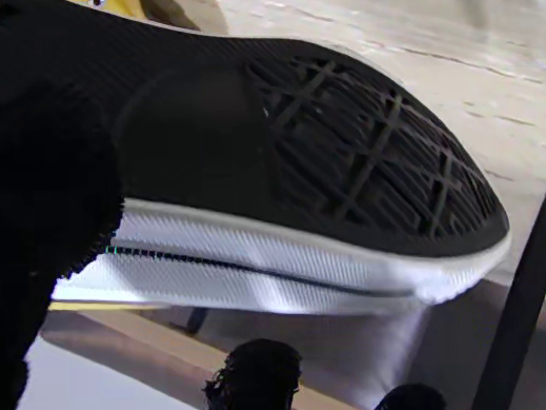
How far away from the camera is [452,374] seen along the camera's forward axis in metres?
0.503

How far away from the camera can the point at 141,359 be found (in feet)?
1.891

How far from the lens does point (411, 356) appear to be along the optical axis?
1.705 feet

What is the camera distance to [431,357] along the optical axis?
51.4 cm

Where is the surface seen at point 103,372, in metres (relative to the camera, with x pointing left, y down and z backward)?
(0.166, 0.166, -0.581)

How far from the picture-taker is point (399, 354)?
1.717ft

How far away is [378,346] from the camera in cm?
53.1

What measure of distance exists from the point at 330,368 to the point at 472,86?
349 mm

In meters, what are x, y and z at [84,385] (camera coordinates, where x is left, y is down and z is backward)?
(0.184, 0.178, -0.578)

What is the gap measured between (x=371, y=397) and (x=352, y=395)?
1.8 centimetres

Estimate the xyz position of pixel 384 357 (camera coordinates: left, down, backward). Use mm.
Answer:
(-105, 142, -525)

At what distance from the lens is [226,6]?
0.951ft

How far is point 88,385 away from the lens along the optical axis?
0.577 metres

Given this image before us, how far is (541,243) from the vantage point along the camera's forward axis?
0.289m
